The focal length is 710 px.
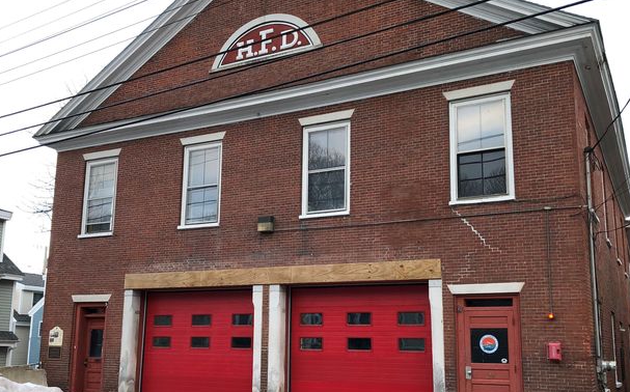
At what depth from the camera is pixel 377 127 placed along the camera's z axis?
49.6 feet

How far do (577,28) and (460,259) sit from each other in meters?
4.79

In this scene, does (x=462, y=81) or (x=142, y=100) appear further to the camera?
(x=142, y=100)

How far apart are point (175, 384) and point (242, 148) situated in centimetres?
589

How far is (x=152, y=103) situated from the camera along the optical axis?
1846 centimetres

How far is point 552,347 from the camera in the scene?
12.5 metres

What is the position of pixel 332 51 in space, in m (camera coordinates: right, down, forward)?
(0.40, -3.29, 16.00)

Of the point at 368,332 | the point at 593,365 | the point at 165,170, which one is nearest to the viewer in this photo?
the point at 593,365

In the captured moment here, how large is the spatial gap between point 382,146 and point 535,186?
3278mm

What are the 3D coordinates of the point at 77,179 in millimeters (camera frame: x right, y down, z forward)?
(-6549, -442, 19250)

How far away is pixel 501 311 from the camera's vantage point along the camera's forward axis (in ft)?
43.6

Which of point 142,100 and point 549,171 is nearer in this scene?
point 549,171

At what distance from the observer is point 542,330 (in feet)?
41.9

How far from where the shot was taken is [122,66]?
1910 centimetres

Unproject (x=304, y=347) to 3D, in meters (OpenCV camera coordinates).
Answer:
(-0.23, 3.35, 15.63)

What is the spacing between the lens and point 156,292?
58.2 ft

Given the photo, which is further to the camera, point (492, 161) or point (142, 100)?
point (142, 100)

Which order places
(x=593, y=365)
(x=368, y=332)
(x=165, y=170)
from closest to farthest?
(x=593, y=365) → (x=368, y=332) → (x=165, y=170)

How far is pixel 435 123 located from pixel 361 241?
2.86 metres

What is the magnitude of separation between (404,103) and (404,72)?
2.21 feet

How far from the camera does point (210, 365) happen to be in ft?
54.6

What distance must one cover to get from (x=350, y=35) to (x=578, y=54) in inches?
193

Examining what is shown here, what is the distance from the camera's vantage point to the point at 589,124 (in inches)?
621
